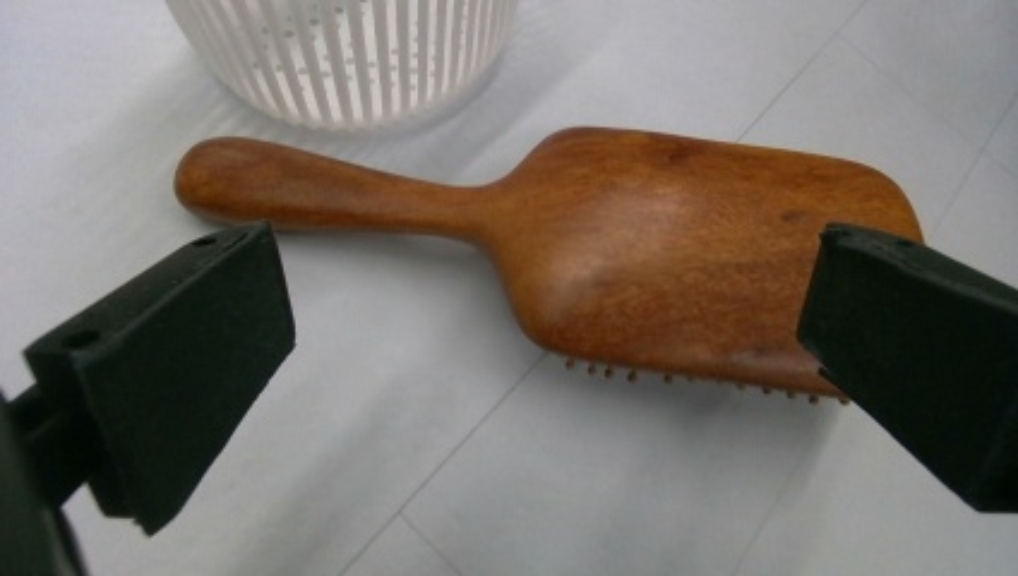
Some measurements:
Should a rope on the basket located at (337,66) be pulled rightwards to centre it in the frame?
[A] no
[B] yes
[B]

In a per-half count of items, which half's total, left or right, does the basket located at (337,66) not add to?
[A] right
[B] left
[A]

